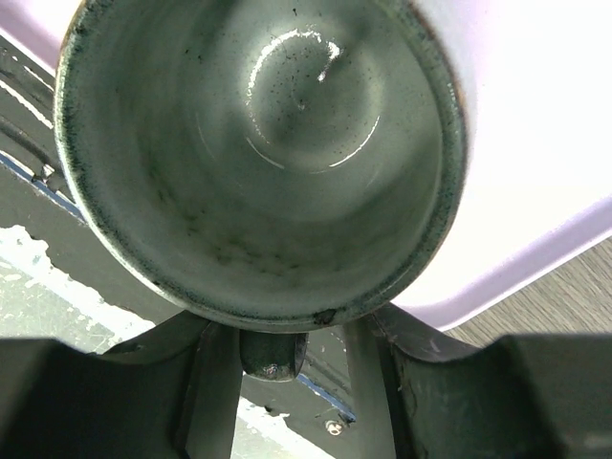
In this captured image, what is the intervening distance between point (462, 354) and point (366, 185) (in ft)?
0.190

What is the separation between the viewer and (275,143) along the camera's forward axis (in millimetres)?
128

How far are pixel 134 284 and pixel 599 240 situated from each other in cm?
22.3

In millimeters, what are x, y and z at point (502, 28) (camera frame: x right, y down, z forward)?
(68, -69, 124)

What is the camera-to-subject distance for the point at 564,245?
0.497ft

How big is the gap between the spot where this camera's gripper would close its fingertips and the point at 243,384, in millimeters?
127

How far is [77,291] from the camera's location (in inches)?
8.88

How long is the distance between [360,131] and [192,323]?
3.08 inches

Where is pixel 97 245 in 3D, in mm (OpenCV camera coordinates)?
(-112, 6, 205)

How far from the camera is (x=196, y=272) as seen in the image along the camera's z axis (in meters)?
0.093

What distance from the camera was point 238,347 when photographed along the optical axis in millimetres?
112

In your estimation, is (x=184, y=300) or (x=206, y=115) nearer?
(x=184, y=300)

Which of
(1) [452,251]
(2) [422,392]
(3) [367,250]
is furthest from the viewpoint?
(1) [452,251]

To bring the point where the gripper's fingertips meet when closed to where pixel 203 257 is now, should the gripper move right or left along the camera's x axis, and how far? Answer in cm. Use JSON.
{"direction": "left", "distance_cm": 2.3}

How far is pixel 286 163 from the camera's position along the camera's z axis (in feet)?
0.421

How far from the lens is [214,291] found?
0.090 meters

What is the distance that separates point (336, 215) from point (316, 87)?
0.144 feet

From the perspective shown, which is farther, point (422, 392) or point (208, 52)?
point (208, 52)

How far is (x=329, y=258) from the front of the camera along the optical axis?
0.101 metres

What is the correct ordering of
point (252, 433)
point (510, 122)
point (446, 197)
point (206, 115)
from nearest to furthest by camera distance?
1. point (446, 197)
2. point (206, 115)
3. point (510, 122)
4. point (252, 433)

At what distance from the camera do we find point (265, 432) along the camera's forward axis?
0.265m

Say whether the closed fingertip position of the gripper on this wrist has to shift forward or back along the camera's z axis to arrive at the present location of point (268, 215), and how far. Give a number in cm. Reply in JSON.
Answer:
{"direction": "back", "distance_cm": 3.4}

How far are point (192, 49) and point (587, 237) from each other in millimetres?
158

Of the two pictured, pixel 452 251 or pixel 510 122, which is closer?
pixel 510 122

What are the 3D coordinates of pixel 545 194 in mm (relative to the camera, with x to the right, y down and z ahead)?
(98, -16, 149)

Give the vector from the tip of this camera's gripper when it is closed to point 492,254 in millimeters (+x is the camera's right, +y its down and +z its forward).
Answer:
(87, -8, 16)

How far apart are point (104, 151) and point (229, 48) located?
0.171 ft
